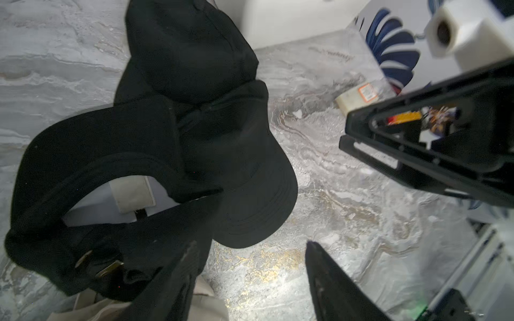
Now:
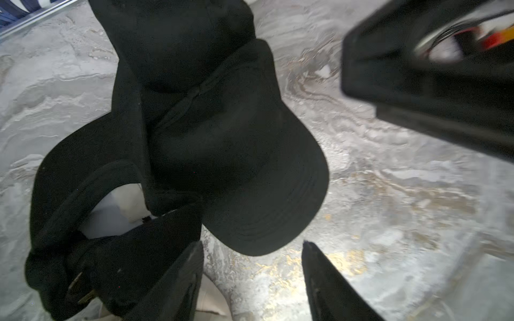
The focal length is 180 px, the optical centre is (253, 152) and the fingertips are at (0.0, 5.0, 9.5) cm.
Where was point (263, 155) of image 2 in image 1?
[254, 167]
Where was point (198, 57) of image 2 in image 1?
[216, 82]
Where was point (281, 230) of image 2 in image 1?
[261, 228]
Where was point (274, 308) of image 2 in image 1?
[247, 294]
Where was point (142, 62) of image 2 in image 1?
[166, 73]
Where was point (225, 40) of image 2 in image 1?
[238, 75]
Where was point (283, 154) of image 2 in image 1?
[267, 169]
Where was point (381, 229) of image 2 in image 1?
[326, 232]
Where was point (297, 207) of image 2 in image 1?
[274, 211]
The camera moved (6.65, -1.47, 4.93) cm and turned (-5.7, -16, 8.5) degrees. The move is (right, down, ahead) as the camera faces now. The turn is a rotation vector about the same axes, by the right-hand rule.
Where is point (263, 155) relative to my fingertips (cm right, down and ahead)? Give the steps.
In image 1: (254, 167)
Lens distortion: small
With the camera's turn undone = (254, 167) rotated by (5.7, 16, -8.5) degrees = (306, 145)
Shift in x = 306 - 263 = 43 px
Pixels from centre = 306 - 253 = 53 px
Depth = (focal length · move right - pixels from centre · move ahead) / shift = (180 · 6.65 - 53 · 4.93) / 43 = (1197 - 261.29) / 43 = 935.71 / 43 = 21.8 cm
Right of the camera = (x - centre x) · depth / focal length = (263 - 253) · 21.8 / 180 = 1.2 cm
Down from the camera = (y - centre y) · depth / focal length = (155 - 152) · 21.8 / 180 = 0.4 cm
From the fingertips = (right, down, depth) - fingertips = (1.2, 0.4, 21.8) - (0.0, 5.0, 9.5) = (1.2, -4.6, 12.3) cm
Between the fingers? no
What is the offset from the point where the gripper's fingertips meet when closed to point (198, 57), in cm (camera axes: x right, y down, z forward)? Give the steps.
In image 1: (216, 82)
Lens distortion: small
With the camera's turn undone = (216, 82) rotated by (5.7, 16, -8.5) degrees = (255, 65)
Shift in x = 255 - 198 = 57 px
Pixels from centre = 255 - 253 = 2 px
Depth = (focal length · move right - pixels from centre · move ahead) / shift = (180 · 6.65 - 2 · 4.93) / 57 = (1197 - 9.86) / 57 = 1187.14 / 57 = 20.8 cm
Right of the camera ≈ -6.3 cm
Down from the camera ≈ -10.3 cm
From the fingertips = (right, down, depth) - fingertips = (-6.3, -10.3, 20.8) - (0.0, 5.0, 9.5) = (-6.3, -15.3, 11.3) cm
Between the fingers? no
